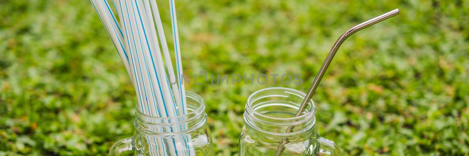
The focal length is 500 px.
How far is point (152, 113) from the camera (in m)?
0.501
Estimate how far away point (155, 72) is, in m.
0.488
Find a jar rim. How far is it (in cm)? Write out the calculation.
Position in the image: (278, 118)
Endpoints: (247, 101), (315, 107)
Size in the image = √((315 - 247)² + (107 - 101)²) = 68 px
True size ≈ 6.9 cm
Distance = focal length × true size / size in the image = 500 × 6.9 / 68 = 50.7 cm
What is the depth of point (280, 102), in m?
0.565
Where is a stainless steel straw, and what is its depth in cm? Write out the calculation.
Position in the image: (335, 50)
Endpoints: (295, 116), (394, 9)
Size in the image = √((394 - 295)² + (116 - 9)²) = 146 px
True size ≈ 13.9 cm
Distance = focal length × true size / size in the image = 500 × 13.9 / 146 = 47.6 cm
